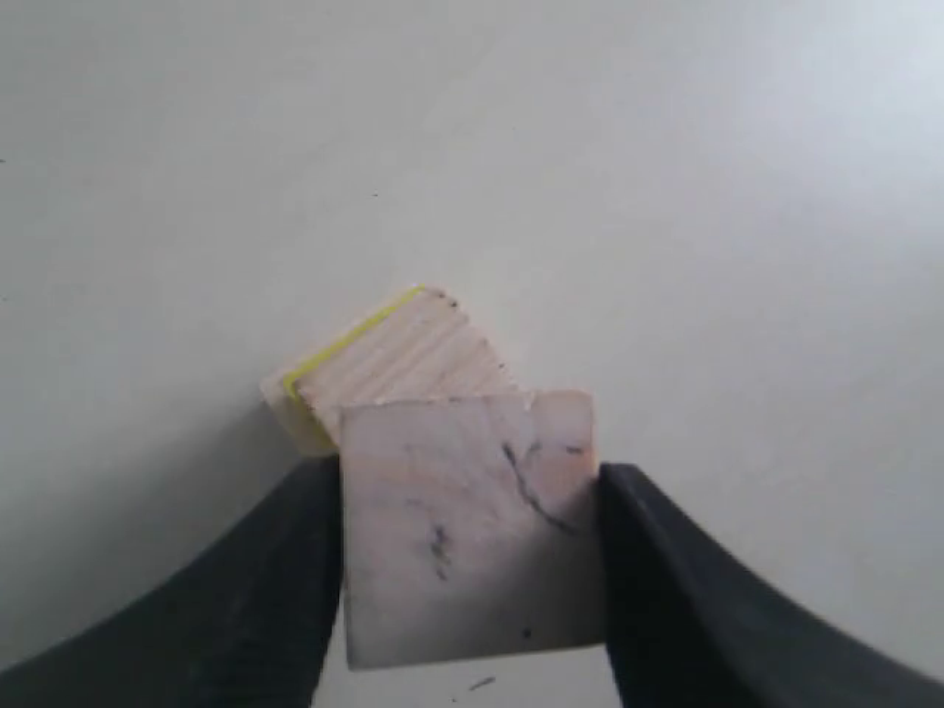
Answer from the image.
The width across the smallest bare wood cube works out to 4 cm.
The smallest bare wood cube is at a depth of 11 cm.
